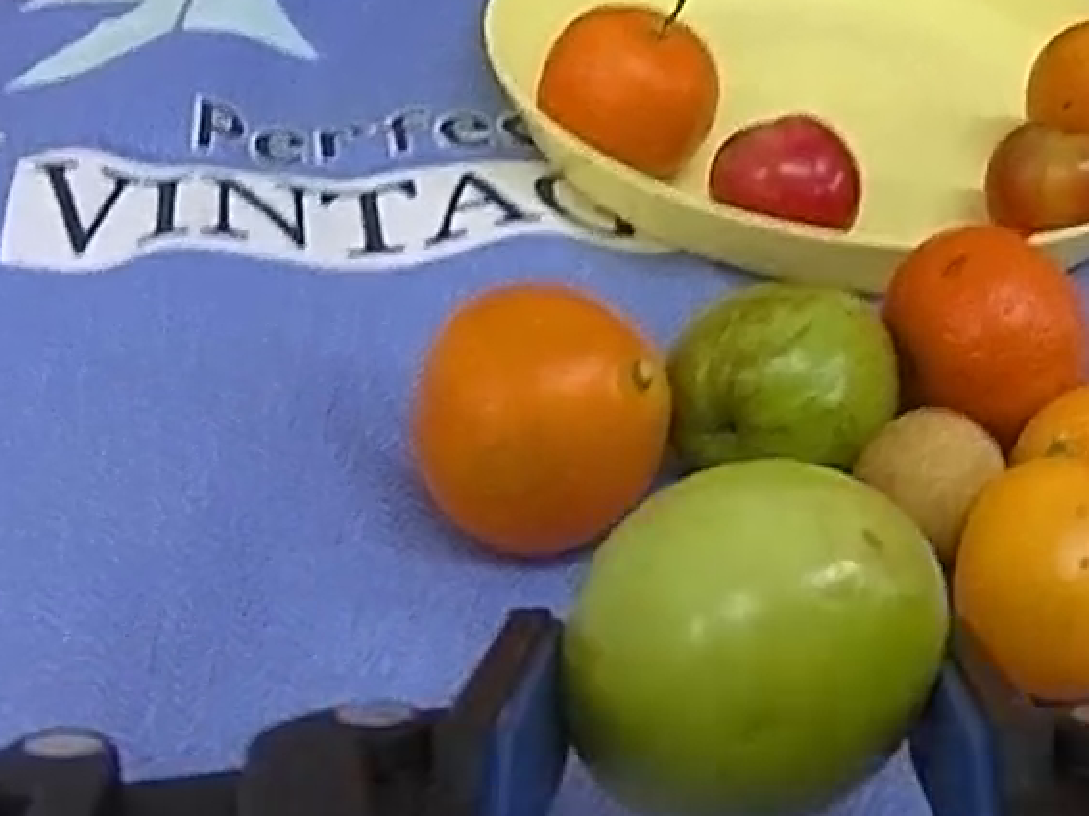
<question>What depth would a depth sensor at the camera report for the green fruit located at 765,615? Round it.</question>
<answer>13 centimetres, roughly.</answer>
<question>narrower than 8.5 centimetres, the orange located at 542,415? Answer yes or no.</question>
<answer>Yes</answer>
<question>Camera-wise, the yellow bowl or the orange located at 542,415, which is closer?</question>
<answer>The orange, by the look of it.</answer>
